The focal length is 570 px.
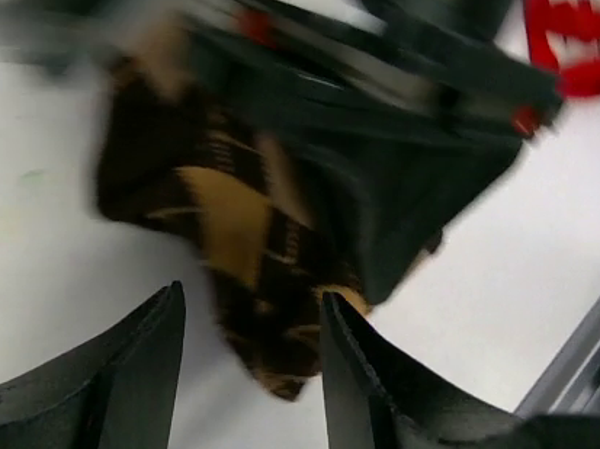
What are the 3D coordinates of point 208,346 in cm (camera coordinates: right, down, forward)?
(-3.4, 4.5, 20.9)

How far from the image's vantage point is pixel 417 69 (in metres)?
0.12

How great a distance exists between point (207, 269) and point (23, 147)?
0.245ft

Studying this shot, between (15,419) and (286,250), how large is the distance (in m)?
0.15

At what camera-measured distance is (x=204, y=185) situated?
0.638 feet

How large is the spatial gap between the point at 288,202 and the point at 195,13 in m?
0.09

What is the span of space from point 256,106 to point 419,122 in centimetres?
4.1

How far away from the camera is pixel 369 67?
115 millimetres

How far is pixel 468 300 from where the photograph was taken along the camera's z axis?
27.4 cm

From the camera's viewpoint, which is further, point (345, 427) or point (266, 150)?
point (266, 150)

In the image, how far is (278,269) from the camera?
21.3cm

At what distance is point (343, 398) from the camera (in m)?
0.10

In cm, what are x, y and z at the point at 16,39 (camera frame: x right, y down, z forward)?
(-4.6, -3.0, 9.0)

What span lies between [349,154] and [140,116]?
8.3 centimetres

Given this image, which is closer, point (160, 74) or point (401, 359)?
point (401, 359)

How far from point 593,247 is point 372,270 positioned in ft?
0.62

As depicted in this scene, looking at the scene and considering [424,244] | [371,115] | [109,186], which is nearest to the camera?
[371,115]

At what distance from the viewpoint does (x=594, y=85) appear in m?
0.32

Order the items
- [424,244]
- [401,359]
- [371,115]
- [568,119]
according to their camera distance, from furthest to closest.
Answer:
1. [568,119]
2. [424,244]
3. [371,115]
4. [401,359]

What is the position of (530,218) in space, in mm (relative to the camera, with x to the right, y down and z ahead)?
(120, -3, 301)

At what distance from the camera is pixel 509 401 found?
281 millimetres

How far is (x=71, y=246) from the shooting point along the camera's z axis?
18.8 centimetres

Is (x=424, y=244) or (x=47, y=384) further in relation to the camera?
(x=424, y=244)
